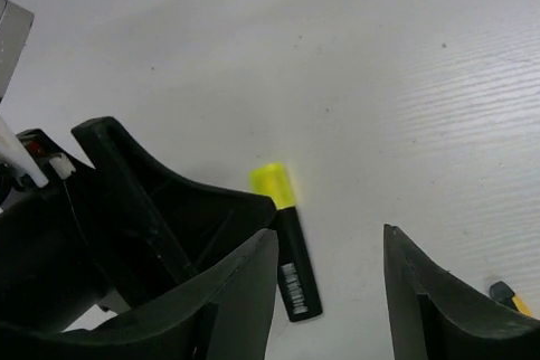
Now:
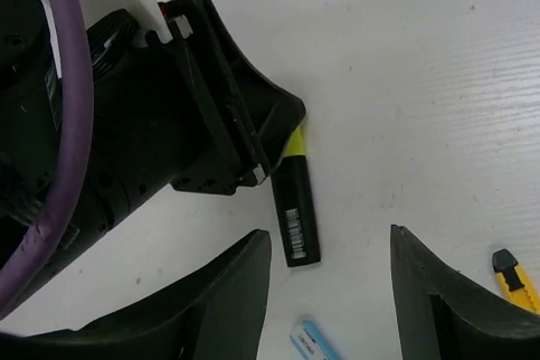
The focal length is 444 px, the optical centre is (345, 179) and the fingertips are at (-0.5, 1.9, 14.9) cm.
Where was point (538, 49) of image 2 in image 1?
[511, 84]
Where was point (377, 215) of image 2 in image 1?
[369, 256]
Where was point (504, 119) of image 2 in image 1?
[486, 153]
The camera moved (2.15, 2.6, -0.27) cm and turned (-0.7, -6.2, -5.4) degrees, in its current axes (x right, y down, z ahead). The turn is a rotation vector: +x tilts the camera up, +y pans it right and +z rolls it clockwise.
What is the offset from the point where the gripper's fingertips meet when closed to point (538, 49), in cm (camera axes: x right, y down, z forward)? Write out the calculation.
Match in image 1: (511, 84)
Lens distortion: small
Without the rotation = (511, 84) rotated by (0.7, 6.2, 5.4) degrees = (578, 93)
Disparity in y = 93 − 49 = 44 px
Pixels from centre = 93 − 179 = -86 px
Depth = (focal length × move down − pixels from centre × move ahead) / disparity = (444 × 2.6 − (-86) × (-0.27)) / 44 = (1154.4 − 23.22) / 44 = 1131.18 / 44 = 25.7 cm
Right of the camera = (x − centre x) × depth / focal length = (538 − 345) × 25.7 / 444 = 11.2 cm
Down from the camera = (y − centre y) × depth / focal length = (49 − 179) × 25.7 / 444 = -7.5 cm
Offset = (right, down, depth) − fingertips = (11.2, -7.5, 25.7) − (-0.5, 1.9, 14.9) = (11.7, -9.4, 10.8) cm
Between the fingers? no
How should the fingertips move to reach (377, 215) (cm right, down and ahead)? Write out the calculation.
Match in image 1: (369, 256)
Lens distortion: small
Without the rotation = (369, 256) rotated by (0.7, 6.2, 5.4) degrees = (410, 255)
Disparity in y = 255 − 215 = 40 px
Pixels from centre = 255 − 179 = 76 px
Depth = (focal length × move down − pixels from centre × move ahead) / disparity = (444 × 2.6 − 76 × (-0.27)) / 40 = (1154.4 − (-20.52)) / 40 = 1174.92 / 40 = 29.4 cm
Right of the camera = (x − centre x) × depth / focal length = (377 − 345) × 29.4 / 444 = 2.1 cm
Down from the camera = (y − centre y) × depth / focal length = (215 − 179) × 29.4 / 444 = 2.4 cm
Offset = (right, down, depth) − fingertips = (2.1, 2.4, 29.4) − (-0.5, 1.9, 14.9) = (2.6, 0.5, 14.5) cm
Between the fingers? no
